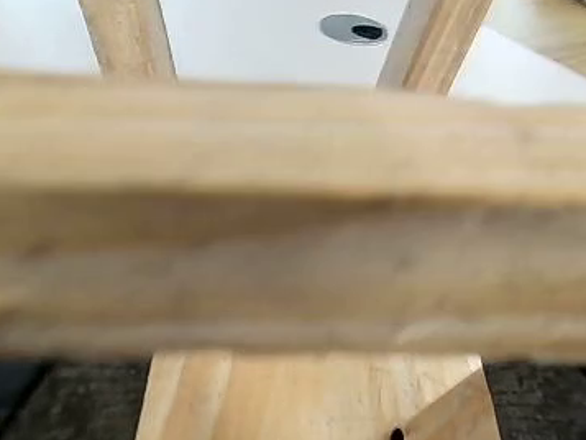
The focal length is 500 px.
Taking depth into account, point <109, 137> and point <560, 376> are 6.5 cm apart.
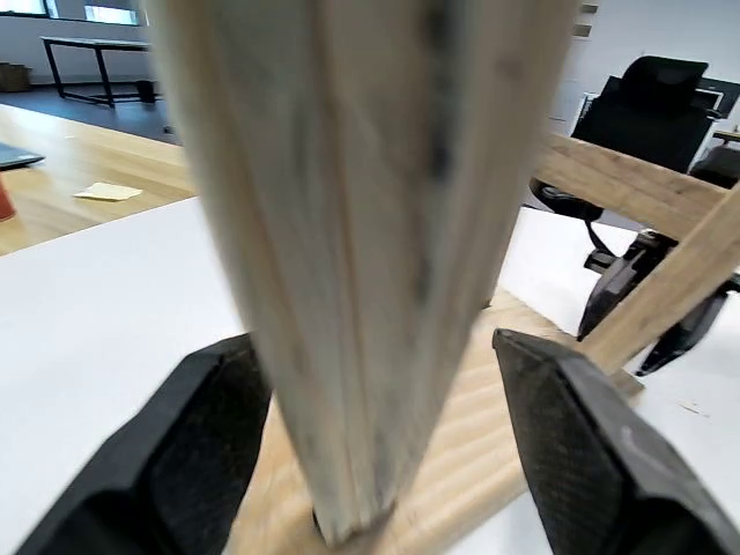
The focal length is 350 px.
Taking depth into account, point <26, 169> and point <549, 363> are 69.8 cm apart.
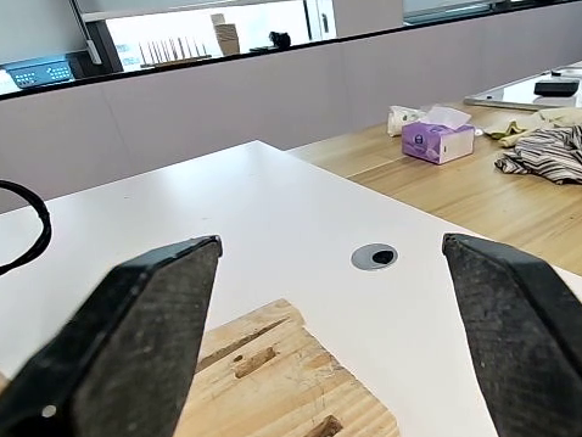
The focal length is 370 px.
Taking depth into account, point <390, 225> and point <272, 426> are 34.3 cm apart.
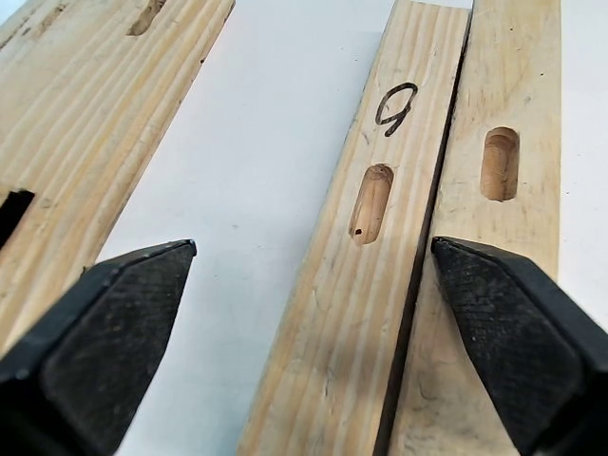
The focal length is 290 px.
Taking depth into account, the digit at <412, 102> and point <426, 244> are 6.1 cm apart.
